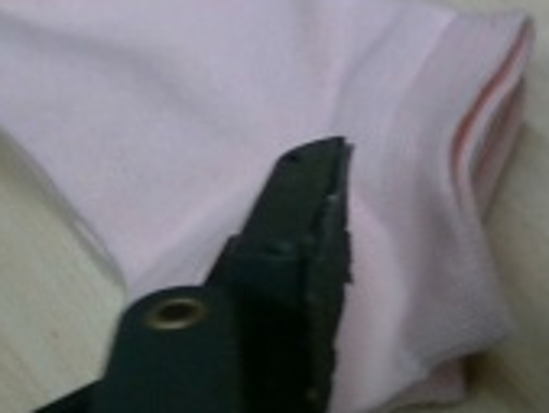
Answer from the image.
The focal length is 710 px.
### The surface at (x=391, y=170) is less than 20 cm from camera, true? Yes or no?
Yes.

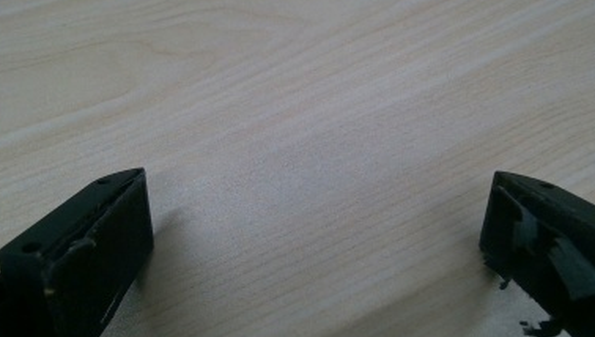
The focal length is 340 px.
### The surface at (x=422, y=170) is less than 6 cm from camera, true? Yes or no?
No.

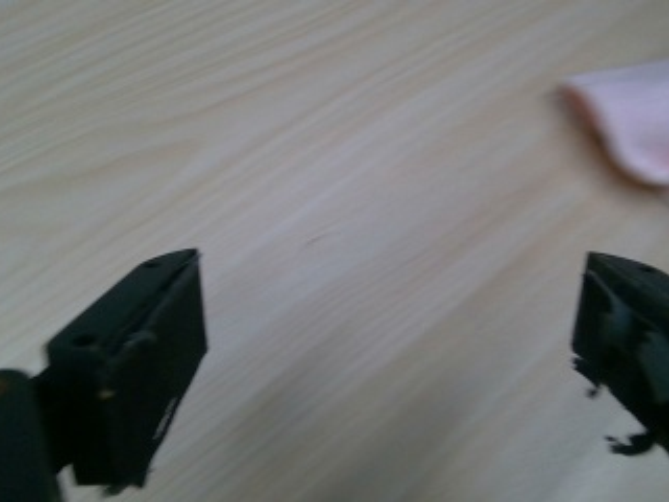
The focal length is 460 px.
### The surface at (x=143, y=40) is less than 8.7 cm from camera, true? Yes or no?
No.

